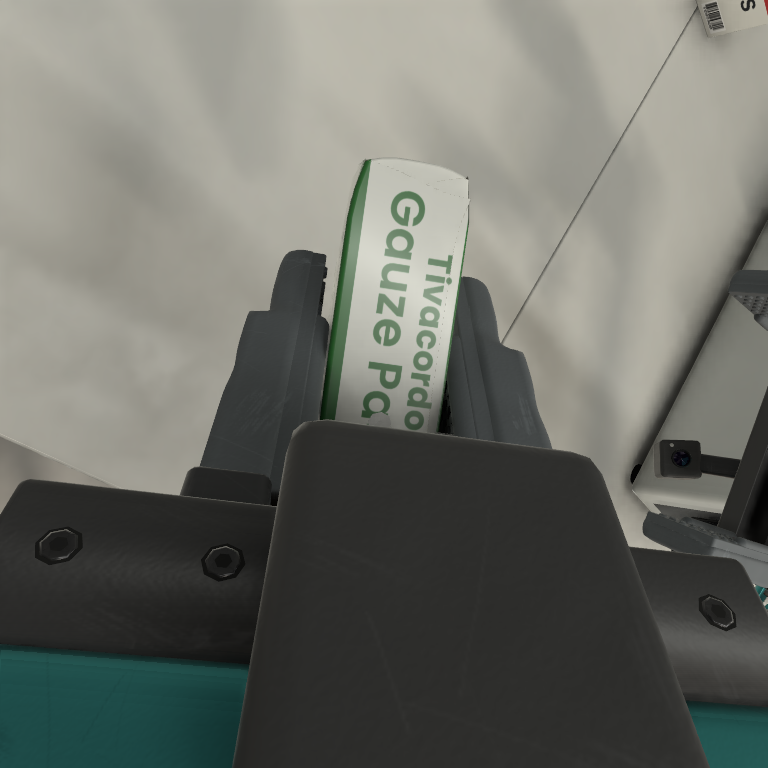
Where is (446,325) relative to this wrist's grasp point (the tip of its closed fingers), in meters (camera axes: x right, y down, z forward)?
(0.014, 0.008, -0.038)

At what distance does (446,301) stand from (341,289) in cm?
2.1

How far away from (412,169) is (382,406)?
0.05 metres

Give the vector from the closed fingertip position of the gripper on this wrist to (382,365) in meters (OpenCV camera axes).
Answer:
(0.001, 0.016, -0.039)

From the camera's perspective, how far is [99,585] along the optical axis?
6.2cm

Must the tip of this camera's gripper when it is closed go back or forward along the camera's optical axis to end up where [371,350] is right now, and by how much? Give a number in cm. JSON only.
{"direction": "back", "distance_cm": 4.0}

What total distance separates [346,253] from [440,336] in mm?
25

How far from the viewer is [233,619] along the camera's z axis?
0.204 ft

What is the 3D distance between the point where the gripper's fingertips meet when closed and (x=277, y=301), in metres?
0.04

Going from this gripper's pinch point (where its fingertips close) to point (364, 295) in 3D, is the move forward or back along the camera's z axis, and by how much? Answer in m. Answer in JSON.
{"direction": "back", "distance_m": 0.041}

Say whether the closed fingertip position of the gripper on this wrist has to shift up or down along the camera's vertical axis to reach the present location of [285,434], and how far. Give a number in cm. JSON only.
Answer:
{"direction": "down", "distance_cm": 2.8}

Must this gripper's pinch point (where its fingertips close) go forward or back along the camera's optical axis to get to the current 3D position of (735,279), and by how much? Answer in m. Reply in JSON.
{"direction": "forward", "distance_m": 0.083}

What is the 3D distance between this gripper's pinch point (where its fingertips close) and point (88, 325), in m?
0.20

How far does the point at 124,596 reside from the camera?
6.2cm

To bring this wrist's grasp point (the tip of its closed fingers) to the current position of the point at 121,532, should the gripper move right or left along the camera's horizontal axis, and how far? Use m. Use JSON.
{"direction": "left", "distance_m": 0.029}

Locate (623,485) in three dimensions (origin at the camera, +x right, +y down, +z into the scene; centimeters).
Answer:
(26.0, 11.0, 64.2)

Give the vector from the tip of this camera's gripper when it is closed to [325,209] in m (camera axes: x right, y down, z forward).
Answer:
(-0.034, -0.085, 0.198)

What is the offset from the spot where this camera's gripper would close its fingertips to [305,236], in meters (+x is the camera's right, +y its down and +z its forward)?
(-0.045, -0.068, 0.194)

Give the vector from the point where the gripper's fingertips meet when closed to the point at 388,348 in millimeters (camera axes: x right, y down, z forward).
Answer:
(2, 13, -39)

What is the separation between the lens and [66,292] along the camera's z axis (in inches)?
11.09
